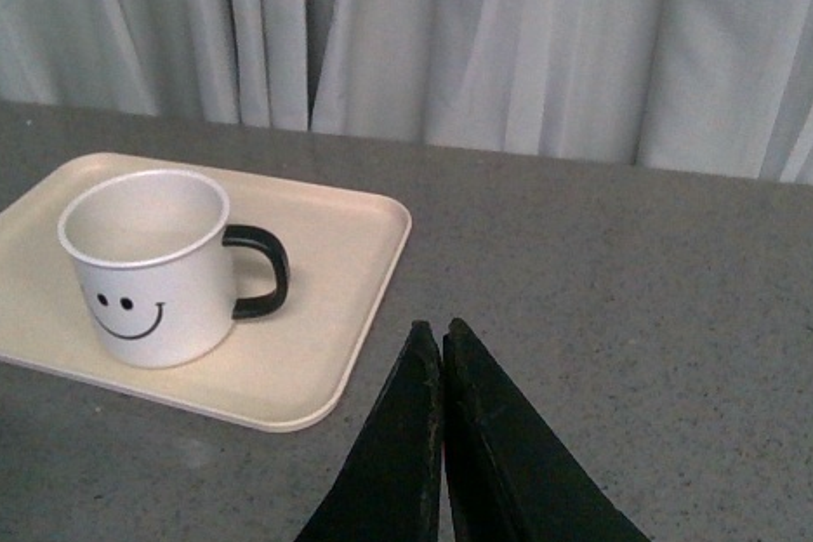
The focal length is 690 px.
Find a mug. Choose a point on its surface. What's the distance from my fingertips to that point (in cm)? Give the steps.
Where the fingertips would meet: at (438, 341), depth ≈ 10.0 cm
Mug: at (146, 237), depth ≈ 44.4 cm
Forward = object depth − fingertip depth = 44.4 − 10.0 = 34.4 cm
Right of the fingertips ≈ -16.1 cm
Down from the fingertips ≈ 1.1 cm
Straight-line distance = √(forward² + right² + down²) = √(34.4² + (-16.1)² + 1.1²) = 38.0 cm
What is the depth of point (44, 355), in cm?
41.6
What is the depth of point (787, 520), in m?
0.324
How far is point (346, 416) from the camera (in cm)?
37.9
